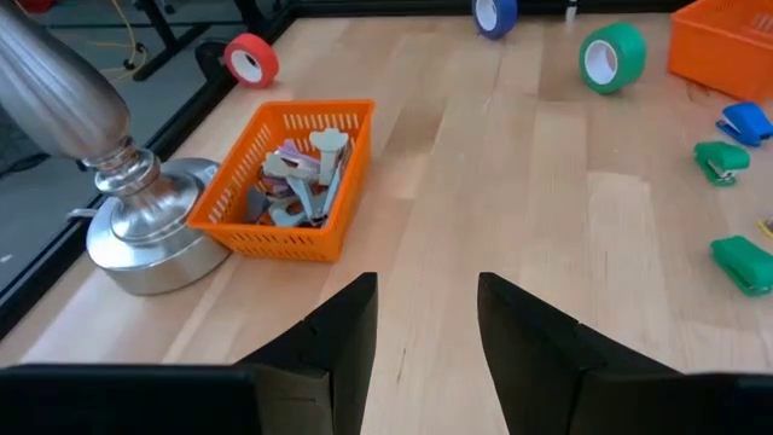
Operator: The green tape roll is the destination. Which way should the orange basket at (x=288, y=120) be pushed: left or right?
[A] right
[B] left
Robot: A
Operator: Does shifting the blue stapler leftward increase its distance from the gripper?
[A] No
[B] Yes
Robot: A
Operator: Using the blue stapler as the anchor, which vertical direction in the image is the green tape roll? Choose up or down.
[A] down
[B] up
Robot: B
